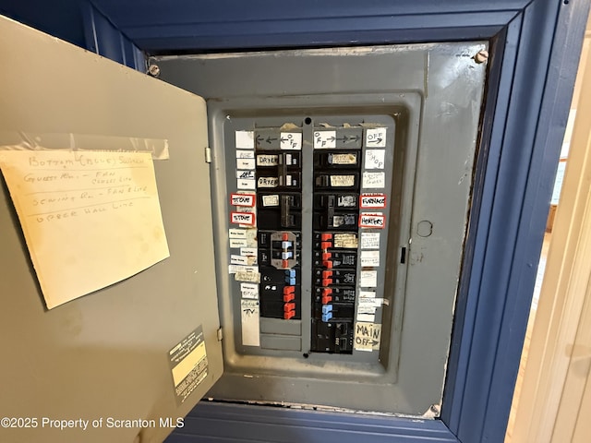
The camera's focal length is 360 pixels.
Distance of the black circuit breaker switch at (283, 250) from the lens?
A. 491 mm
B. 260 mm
A.
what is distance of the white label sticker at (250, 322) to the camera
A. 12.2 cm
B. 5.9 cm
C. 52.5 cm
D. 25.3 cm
C.
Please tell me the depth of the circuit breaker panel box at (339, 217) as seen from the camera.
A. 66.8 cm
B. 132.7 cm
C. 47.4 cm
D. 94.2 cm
C.
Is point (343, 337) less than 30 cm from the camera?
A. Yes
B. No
B.
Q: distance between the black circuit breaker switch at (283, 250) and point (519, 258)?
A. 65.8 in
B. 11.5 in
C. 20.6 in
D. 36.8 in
B.
